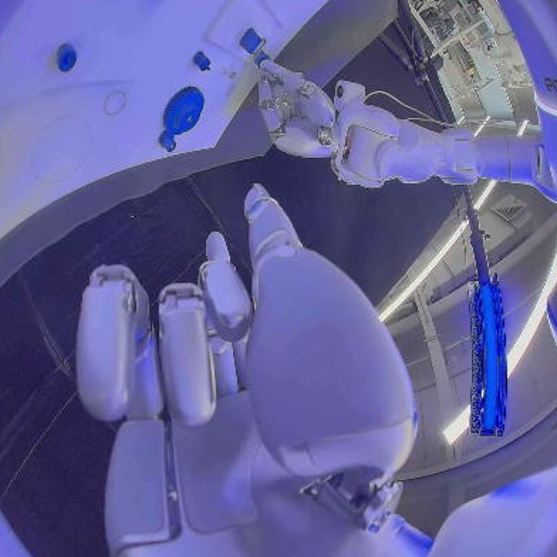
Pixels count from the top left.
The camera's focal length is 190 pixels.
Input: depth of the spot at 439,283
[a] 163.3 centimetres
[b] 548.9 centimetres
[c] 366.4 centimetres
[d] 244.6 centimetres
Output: d
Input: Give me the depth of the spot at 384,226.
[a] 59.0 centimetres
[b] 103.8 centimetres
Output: b
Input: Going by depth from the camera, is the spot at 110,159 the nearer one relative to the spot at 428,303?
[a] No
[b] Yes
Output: b
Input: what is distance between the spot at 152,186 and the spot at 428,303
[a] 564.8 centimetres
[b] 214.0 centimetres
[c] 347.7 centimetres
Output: c
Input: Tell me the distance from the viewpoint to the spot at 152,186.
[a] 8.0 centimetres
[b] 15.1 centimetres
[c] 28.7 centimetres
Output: c
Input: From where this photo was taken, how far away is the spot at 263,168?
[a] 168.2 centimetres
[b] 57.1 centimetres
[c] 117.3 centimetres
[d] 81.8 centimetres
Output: d
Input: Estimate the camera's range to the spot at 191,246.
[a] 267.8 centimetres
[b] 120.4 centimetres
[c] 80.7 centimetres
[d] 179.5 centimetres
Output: c
